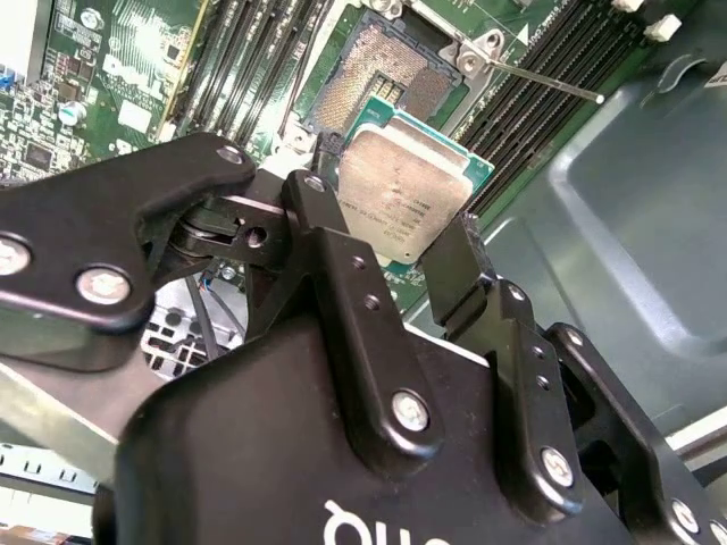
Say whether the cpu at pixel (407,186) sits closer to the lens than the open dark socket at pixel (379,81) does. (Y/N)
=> Y
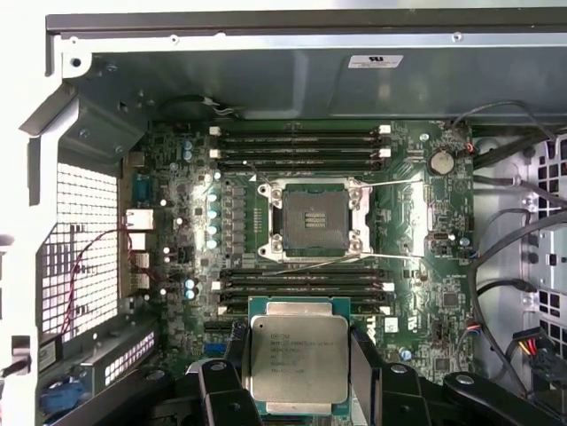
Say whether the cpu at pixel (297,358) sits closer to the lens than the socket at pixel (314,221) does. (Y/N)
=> Y
